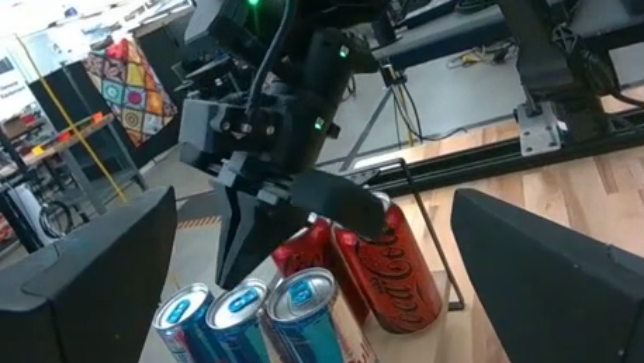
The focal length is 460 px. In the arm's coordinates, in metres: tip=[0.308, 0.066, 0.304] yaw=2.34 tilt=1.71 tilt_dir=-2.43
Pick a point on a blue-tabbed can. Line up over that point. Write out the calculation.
Blue-tabbed can: pixel (236, 317)
Going straight down, the gripper lands: below the picture
Error right in the picture ≈ -0.104 m
Error up in the picture ≈ 0.194 m
Picture right, in the arm's axes = (cos(yaw), sin(yaw)) = (cos(2.34), sin(2.34)) = (-0.696, 0.718)
Picture up, in the arm's axes = (-sin(yaw), cos(yaw)) = (-0.718, -0.696)
Move = error right × picture right + error up × picture up = -0.104 × (-0.696, 0.718) + 0.194 × (-0.718, -0.696) = (-0.067, -0.210) m
Goal = tip + move = (0.308, 0.066) + (-0.067, -0.210) = (0.241, -0.144) m
Length of the move = √((-0.067)² + (-0.210)²) = 0.220 m
Lined up before moving (within 0.02 m)? 0.220 ≥ 0.02, so no
